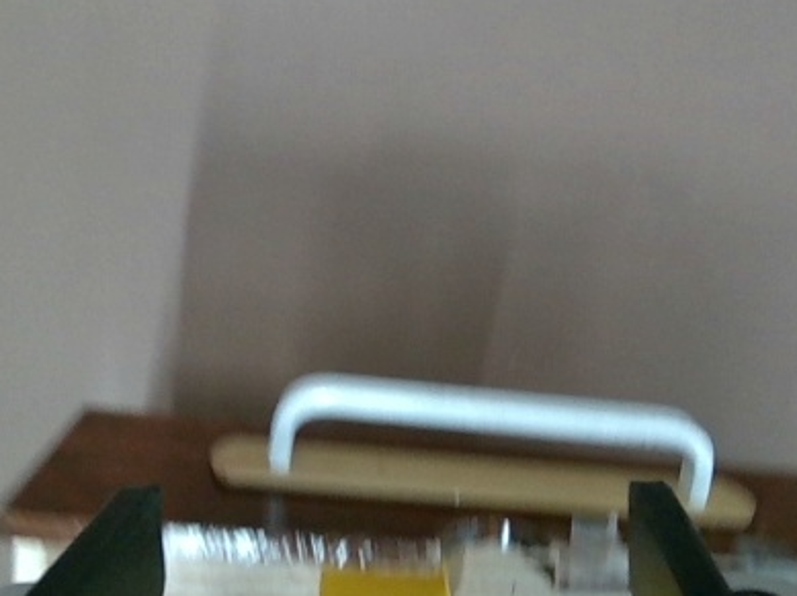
Q1. From the camera's view, to which side is the white handle displaced from the gripper, right or left?
A1. right

Q2. Suppose the arm on whichever side of the frame is closer handles the white handle. Is that the right-side arm?
A2. yes

